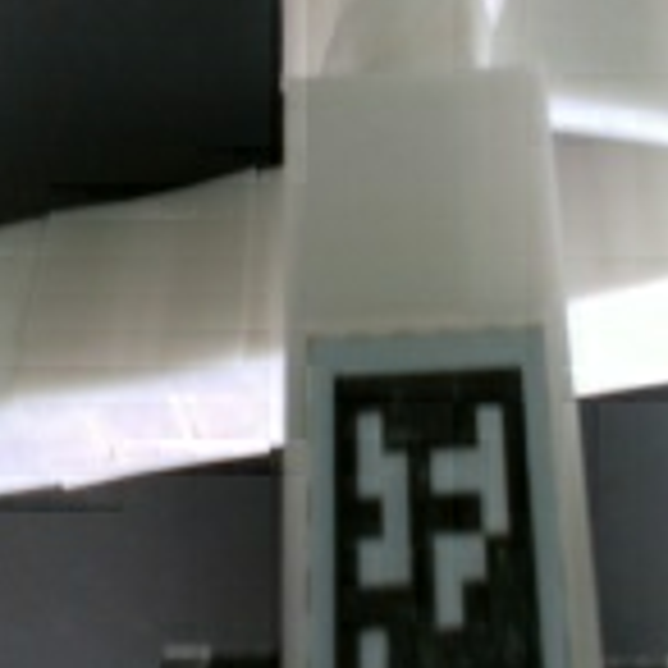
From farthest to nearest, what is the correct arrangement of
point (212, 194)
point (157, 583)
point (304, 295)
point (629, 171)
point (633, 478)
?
point (157, 583) → point (633, 478) → point (212, 194) → point (629, 171) → point (304, 295)

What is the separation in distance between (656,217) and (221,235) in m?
0.089

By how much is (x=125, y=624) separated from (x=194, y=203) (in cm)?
14.8

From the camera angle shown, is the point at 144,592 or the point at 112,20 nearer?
the point at 112,20

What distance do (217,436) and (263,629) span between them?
0.132m

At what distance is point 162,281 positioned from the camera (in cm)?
15.6

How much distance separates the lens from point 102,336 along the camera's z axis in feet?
0.509

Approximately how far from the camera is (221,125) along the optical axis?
157 millimetres

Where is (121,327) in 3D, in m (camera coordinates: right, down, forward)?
(-0.044, -0.001, 0.155)

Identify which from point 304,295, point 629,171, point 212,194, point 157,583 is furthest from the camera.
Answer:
point 157,583

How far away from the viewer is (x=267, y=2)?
142 millimetres

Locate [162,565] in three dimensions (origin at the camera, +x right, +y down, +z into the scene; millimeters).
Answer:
(-59, 45, 256)

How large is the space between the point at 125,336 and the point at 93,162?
1.00 inches

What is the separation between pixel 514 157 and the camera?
0.232 feet

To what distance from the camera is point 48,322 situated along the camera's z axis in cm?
16.0

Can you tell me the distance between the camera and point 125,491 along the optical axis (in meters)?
0.232

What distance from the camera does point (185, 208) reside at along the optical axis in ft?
0.531

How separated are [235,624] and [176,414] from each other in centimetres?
13.5

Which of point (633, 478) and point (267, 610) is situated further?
point (267, 610)

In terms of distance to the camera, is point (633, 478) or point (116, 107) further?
point (633, 478)

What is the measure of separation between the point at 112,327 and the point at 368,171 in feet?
0.320

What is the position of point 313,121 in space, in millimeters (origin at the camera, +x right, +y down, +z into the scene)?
(-2, -12, 74)

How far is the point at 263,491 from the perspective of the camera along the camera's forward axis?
0.760ft
